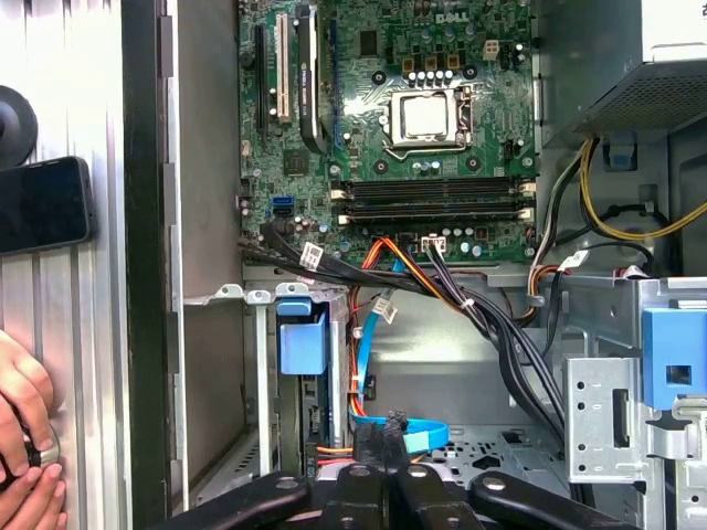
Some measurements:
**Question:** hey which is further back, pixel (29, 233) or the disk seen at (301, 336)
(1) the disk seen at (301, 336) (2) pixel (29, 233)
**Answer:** (2)

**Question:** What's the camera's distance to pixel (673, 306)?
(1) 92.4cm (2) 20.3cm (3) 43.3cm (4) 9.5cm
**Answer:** (2)

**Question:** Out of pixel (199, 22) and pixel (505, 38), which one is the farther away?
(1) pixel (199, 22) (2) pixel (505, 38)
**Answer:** (2)

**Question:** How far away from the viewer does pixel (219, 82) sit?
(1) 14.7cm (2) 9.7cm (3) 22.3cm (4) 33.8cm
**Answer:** (4)

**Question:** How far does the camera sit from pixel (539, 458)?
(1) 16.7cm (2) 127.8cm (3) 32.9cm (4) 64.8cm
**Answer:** (3)

